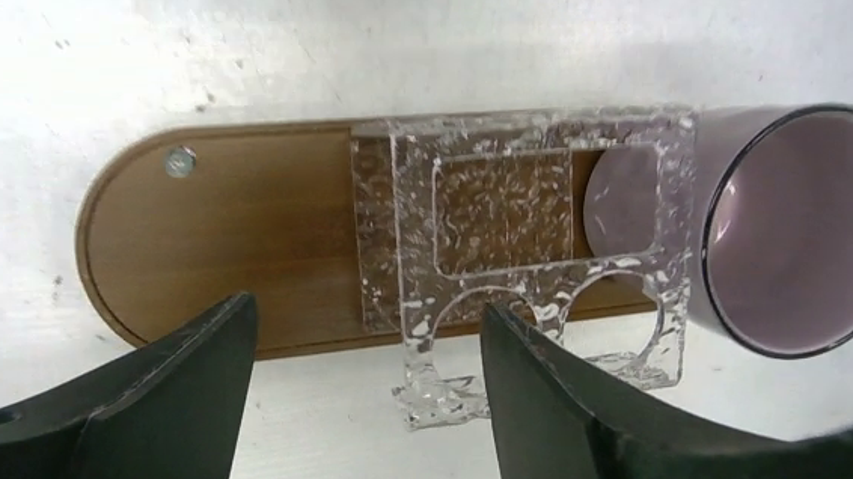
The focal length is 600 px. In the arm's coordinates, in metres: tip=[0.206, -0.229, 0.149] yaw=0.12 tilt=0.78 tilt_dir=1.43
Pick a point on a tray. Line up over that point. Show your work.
Tray: pixel (222, 240)
Going straight down, the gripper lands at: (315, 250)
Offset right in the image ≈ -0.038 m
Offset up in the image ≈ 0.006 m
Image right, in the arm's axes = (cos(yaw), sin(yaw)) = (cos(0.12), sin(0.12)) = (0.993, 0.120)
Image up, in the arm's axes = (-sin(yaw), cos(yaw)) = (-0.120, 0.993)
Move = offset right × image right + offset up × image up = -0.038 × (0.993, 0.120) + 0.006 × (-0.120, 0.993) = (-0.038, 0.001) m
Goal = tip + move = (0.206, -0.229) + (-0.038, 0.001) = (0.168, -0.228) m
Length of the move = √((-0.038)² + 0.001²) = 0.038 m
Lined up before moving (within 0.02 m)? 0.038 ≥ 0.02, so no
